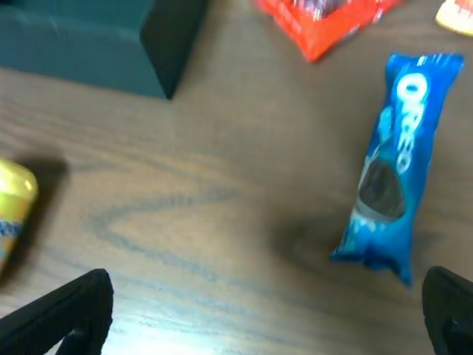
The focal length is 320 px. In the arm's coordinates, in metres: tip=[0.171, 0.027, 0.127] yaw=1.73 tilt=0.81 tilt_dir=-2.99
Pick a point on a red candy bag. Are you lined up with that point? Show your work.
Red candy bag: at (316, 21)
Going straight down, the gripper lands at: (260, 300)
Error right in the image ≈ 0.047 m
Error up in the image ≈ 0.229 m
Image right, in the arm's axes = (cos(yaw), sin(yaw)) = (cos(1.73), sin(1.73)) = (-0.159, 0.987)
Image up, in the arm's axes = (-sin(yaw), cos(yaw)) = (-0.987, -0.159)
Move = error right × image right + error up × image up = 0.047 × (-0.159, 0.987) + 0.229 × (-0.987, -0.159) = (-0.233, 0.010) m
Target = tip + move = (0.171, 0.027) + (-0.233, 0.010) = (-0.062, 0.037) m
Length of the move = √((-0.233)² + 0.010²) = 0.233 m
Lined up (within 0.02 m)? 0.233 ≥ 0.02, so no
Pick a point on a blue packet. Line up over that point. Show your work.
Blue packet: at (375, 245)
Going straight down, the gripper lands at: (260, 300)
Error right in the image ≈ 0.073 m
Error up in the image ≈ 0.033 m
Image right, in the arm's axes = (cos(yaw), sin(yaw)) = (cos(1.73), sin(1.73)) = (-0.159, 0.987)
Image up, in the arm's axes = (-sin(yaw), cos(yaw)) = (-0.987, -0.159)
Move = error right × image right + error up × image up = 0.073 × (-0.159, 0.987) + 0.033 × (-0.987, -0.159) = (-0.044, 0.067) m
Target = tip + move = (0.171, 0.027) + (-0.044, 0.067) = (0.127, 0.094) m
Length of the move = √((-0.044)² + 0.067²) = 0.080 m
Lined up already (within 0.02 m)? 0.080 ≥ 0.02, so no
